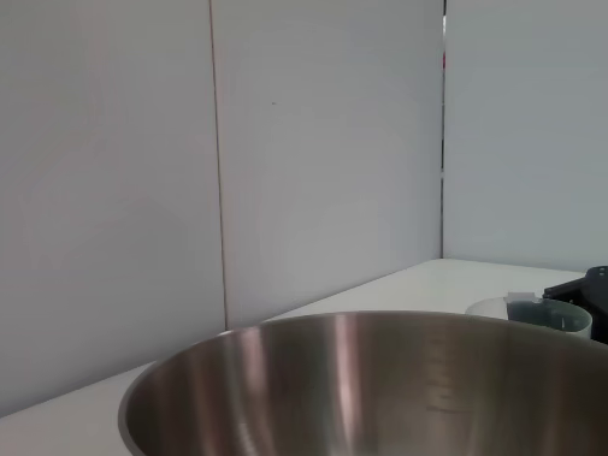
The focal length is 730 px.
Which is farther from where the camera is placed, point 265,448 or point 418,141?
point 418,141

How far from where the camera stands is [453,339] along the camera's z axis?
39.2 centimetres

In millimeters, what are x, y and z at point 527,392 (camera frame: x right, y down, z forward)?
(110, 82, 363)

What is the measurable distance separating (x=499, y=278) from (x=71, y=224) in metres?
0.50

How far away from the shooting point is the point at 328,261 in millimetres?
781

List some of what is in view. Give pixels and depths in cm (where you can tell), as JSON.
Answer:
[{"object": "cup", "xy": [530, 314]}, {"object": "bowl", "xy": [397, 432], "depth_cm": 38.7}]

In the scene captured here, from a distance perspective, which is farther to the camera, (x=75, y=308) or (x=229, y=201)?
(x=229, y=201)

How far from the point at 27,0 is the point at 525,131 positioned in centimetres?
58.7

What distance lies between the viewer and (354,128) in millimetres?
793

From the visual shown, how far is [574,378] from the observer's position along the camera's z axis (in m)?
0.35

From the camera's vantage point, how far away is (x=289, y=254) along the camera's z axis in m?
0.73

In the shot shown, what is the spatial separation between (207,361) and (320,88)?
1.447 feet

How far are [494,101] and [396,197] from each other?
16.7 centimetres

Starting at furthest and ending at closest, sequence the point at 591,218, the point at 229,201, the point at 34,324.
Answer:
the point at 591,218 → the point at 229,201 → the point at 34,324

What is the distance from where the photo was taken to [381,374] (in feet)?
1.30

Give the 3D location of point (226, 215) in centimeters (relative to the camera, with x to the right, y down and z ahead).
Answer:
(-6.9, -1.1, 65.6)

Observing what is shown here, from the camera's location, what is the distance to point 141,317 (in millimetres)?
592

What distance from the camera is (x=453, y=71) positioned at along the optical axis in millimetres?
925
